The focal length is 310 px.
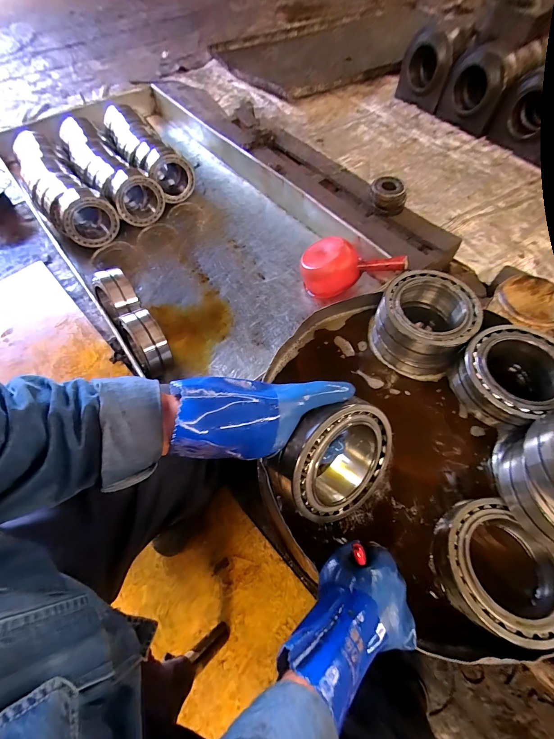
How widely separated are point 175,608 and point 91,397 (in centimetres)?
58.7

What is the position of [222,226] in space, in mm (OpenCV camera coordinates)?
(-169, -443, 979)

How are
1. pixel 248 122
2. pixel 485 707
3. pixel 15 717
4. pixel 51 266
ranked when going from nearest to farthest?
pixel 15 717
pixel 485 707
pixel 51 266
pixel 248 122

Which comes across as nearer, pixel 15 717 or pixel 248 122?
pixel 15 717

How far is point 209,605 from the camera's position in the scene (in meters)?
0.663

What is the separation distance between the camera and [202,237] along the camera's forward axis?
99.7 cm

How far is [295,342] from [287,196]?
0.601m

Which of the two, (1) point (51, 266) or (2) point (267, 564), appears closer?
(2) point (267, 564)

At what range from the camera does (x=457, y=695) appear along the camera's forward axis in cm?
58.6

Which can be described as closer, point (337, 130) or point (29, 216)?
point (29, 216)

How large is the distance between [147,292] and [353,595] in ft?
2.775

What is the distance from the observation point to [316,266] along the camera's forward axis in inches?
31.00

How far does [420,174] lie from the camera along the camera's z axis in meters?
1.251

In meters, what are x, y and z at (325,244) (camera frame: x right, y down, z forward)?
(0.122, -0.315, 0.796)

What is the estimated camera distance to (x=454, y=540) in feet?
1.380

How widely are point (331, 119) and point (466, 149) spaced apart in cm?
57.1

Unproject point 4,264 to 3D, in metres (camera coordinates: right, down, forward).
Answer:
(-0.950, -0.365, 1.098)

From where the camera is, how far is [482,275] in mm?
1032

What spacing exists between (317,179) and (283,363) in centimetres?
86.0

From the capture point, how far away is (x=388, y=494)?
1.575 feet

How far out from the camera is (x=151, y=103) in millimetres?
1226

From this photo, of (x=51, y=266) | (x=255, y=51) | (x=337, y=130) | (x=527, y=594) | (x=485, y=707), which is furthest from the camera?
(x=255, y=51)

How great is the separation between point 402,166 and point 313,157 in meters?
0.395
